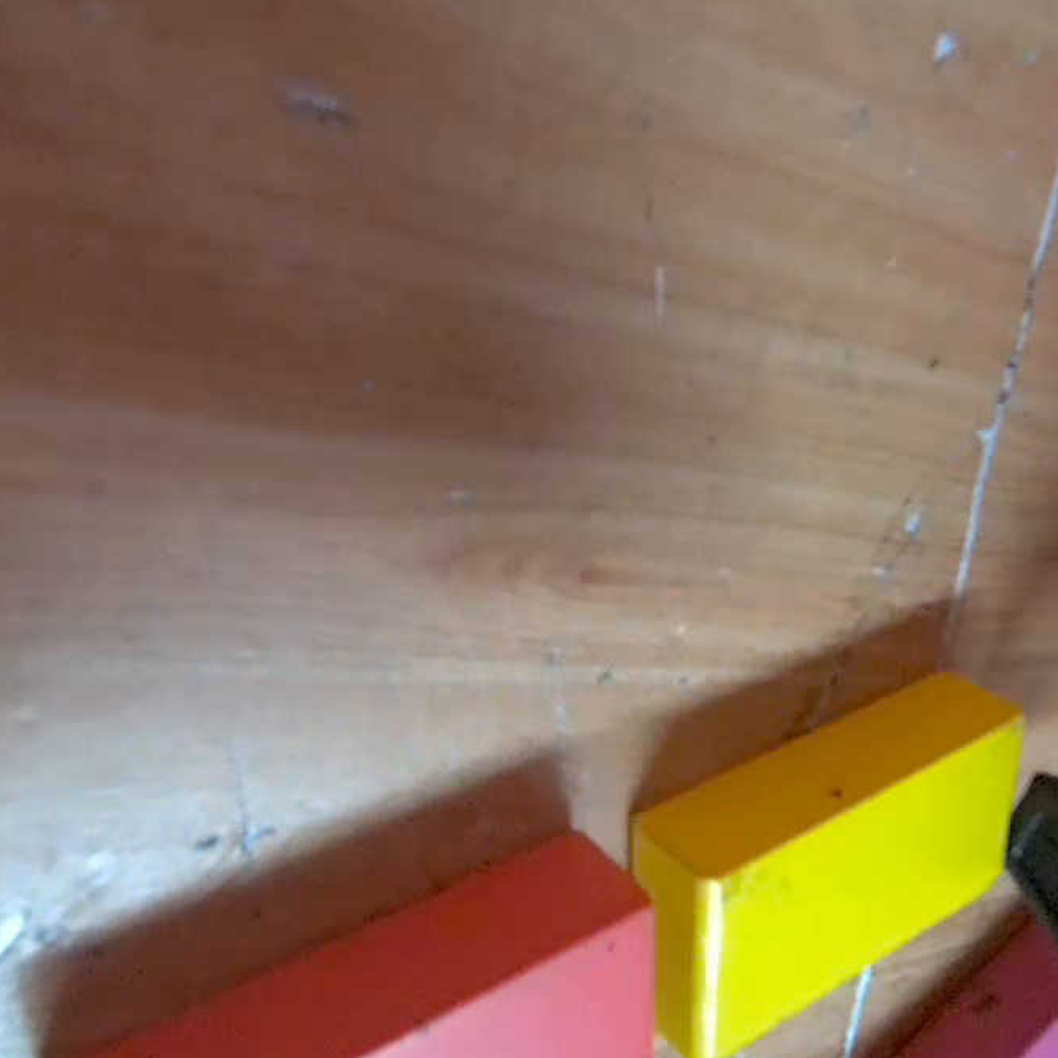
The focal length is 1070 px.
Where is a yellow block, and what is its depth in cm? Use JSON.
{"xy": [839, 842], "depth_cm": 13.0}
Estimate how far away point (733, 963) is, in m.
0.125
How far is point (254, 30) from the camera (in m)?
0.078
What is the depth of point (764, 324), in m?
0.114
